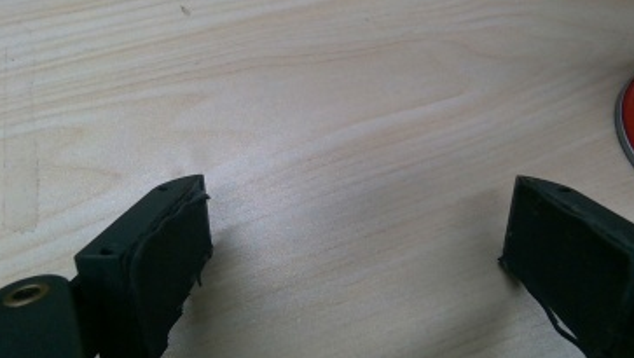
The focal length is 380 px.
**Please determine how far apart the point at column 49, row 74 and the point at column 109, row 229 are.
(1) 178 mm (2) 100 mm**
(2)

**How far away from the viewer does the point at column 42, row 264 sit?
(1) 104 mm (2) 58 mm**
(1)

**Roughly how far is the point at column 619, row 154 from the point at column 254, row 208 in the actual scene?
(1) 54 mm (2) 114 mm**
(2)

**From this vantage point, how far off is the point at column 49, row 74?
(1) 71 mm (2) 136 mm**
(2)

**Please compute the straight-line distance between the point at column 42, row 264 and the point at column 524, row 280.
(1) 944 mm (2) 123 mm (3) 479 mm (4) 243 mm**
(2)

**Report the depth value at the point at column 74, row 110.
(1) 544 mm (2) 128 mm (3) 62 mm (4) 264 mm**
(2)

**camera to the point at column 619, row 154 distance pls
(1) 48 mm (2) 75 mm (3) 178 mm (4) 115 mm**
(4)

